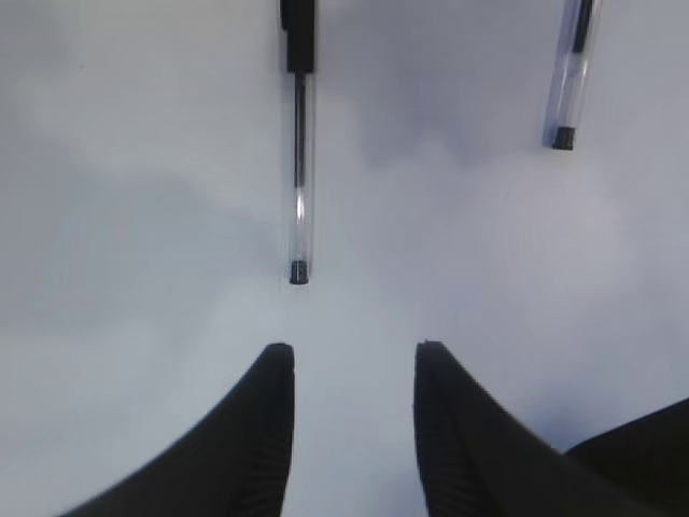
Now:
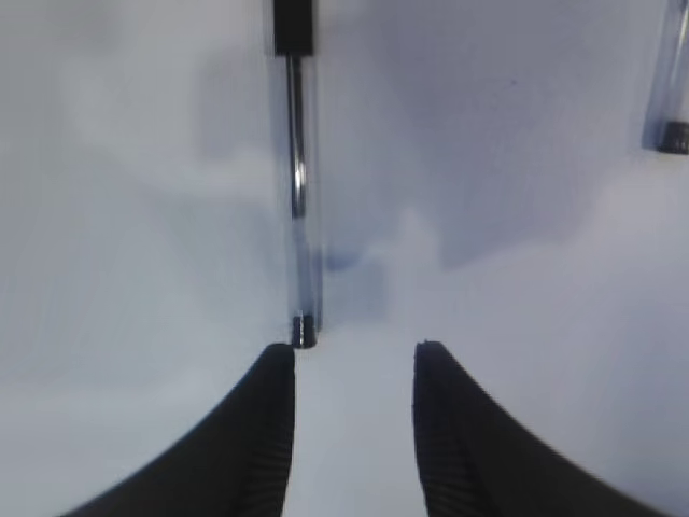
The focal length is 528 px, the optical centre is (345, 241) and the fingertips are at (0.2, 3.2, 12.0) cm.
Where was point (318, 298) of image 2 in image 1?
[310, 248]
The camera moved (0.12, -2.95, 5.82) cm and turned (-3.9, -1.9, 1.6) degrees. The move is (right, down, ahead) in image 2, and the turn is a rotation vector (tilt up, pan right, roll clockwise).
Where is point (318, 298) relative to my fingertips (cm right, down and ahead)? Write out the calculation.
In image 1: (310, 248)
Lens distortion: small
With the camera's turn undone = (310, 248) rotated by (3.9, 1.9, -1.6) degrees = (327, 213)
Parallax in y = 213 − 298 = -85 px
Pixels from centre = 213 − 241 = -28 px
Depth = (focal length × move down − pixels from centre × move ahead) ÷ parallax = (528 × (-2.95) − (-28) × 5.82) ÷ (-85) = (-1557.6 − (-162.96)) ÷ (-85) = -1394.64 ÷ (-85) = 16.4 cm
Right of the camera = (x − centre x) × depth ÷ focal length = (318 − 345) × 16.4 ÷ 528 = -0.8 cm
Down from the camera = (y − centre y) × depth ÷ focal length = (298 − 241) × 16.4 ÷ 528 = 1.8 cm
Offset = (right, down, depth) − fingertips = (-0.8, 1.8, 16.4) − (0.2, 3.2, 12.0) = (-1.0, -1.4, 4.4) cm
Between the fingers? no
